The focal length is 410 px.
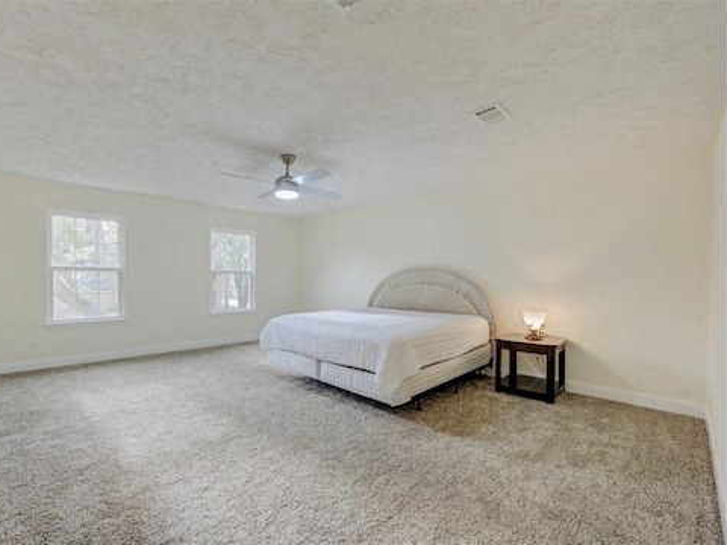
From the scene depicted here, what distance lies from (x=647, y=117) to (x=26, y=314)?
19.7 ft

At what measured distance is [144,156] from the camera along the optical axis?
140 inches

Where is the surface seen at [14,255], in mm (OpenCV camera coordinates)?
(-3869, -194, 4141)

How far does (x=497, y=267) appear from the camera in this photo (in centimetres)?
477

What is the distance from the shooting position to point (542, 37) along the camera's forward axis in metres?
2.00

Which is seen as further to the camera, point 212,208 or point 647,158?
point 212,208

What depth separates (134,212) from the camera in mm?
5102

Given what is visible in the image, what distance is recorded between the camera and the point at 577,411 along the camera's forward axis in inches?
144

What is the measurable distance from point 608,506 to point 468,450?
0.78m

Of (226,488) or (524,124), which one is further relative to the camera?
(524,124)

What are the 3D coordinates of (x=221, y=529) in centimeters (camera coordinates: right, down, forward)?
(-66, 120, 185)

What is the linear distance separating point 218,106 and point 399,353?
2216 millimetres

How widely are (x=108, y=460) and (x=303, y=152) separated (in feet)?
8.82

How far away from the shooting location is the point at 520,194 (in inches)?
181

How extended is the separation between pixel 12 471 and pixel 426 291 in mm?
4289

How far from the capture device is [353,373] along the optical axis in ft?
11.6

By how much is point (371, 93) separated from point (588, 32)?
3.57ft

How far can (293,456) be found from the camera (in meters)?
2.58

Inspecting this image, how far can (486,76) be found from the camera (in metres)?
2.35

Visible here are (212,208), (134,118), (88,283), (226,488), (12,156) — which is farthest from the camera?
(212,208)

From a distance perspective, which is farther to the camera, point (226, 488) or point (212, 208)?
point (212, 208)

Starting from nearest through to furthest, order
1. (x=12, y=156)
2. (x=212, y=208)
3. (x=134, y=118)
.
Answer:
(x=134, y=118), (x=12, y=156), (x=212, y=208)

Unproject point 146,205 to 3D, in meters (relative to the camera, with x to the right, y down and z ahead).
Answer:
(-2.92, -0.91, 5.22)
